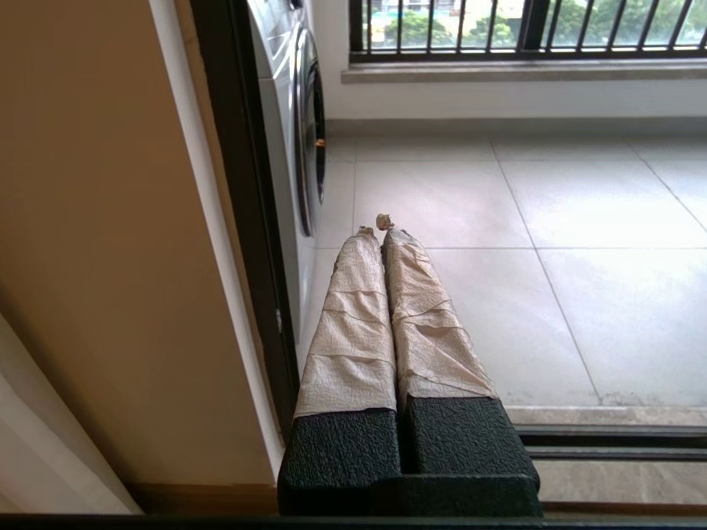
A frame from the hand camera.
The scene depth at the surface at (568, 51) is 7.9 feet.
The surface at (599, 195) sits 6.5 feet from the camera.
The surface at (236, 391) and the surface at (462, 37) are 7.2 feet apart.
The surface at (236, 391) is at a depth of 2.4 feet.
The real-world distance between the surface at (555, 21) and the surface at (610, 174) is approximately 2.7 feet.
The surface at (462, 37) sits 7.8 feet from the camera.
